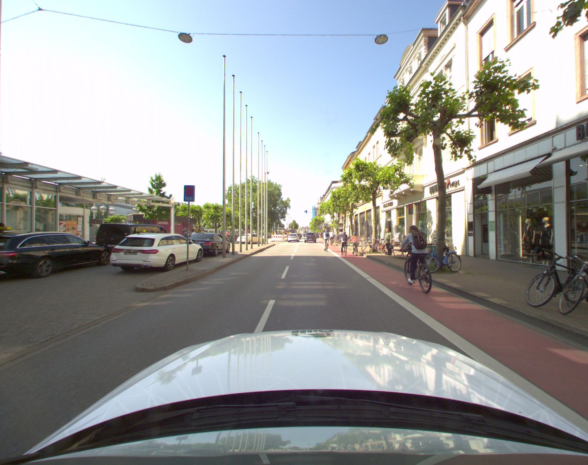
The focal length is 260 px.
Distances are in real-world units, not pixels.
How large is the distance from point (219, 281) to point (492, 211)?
13.4 m

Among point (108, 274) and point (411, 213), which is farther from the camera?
point (411, 213)

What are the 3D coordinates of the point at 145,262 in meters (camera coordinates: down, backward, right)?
(1.07, -9.70, -5.30)

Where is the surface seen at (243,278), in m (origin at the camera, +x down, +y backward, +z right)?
(1.58, -9.27, -1.73)

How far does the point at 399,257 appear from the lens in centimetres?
1470

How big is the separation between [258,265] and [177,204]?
19.3m

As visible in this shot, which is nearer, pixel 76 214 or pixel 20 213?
pixel 20 213

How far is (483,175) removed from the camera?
43.7 feet

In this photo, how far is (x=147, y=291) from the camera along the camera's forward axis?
7.41 meters

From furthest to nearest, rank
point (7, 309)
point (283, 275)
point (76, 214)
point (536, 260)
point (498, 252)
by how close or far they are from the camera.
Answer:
1. point (76, 214)
2. point (498, 252)
3. point (536, 260)
4. point (283, 275)
5. point (7, 309)

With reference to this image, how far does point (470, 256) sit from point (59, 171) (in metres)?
21.5

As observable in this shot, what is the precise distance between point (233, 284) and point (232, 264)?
16.5 ft

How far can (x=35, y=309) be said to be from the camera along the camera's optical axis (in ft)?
18.6

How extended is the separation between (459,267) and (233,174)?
13.8 metres

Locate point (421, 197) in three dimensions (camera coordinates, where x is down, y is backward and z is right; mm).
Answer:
(-2772, -20524, 10370)

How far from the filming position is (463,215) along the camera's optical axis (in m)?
15.1

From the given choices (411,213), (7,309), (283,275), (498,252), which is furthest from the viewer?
(411,213)

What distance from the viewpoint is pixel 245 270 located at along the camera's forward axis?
11228 millimetres

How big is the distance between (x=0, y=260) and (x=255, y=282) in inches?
285

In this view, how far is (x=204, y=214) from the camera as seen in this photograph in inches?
1526

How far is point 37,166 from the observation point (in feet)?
39.9

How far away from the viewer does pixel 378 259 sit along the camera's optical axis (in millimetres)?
13675

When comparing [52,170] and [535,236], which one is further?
[52,170]
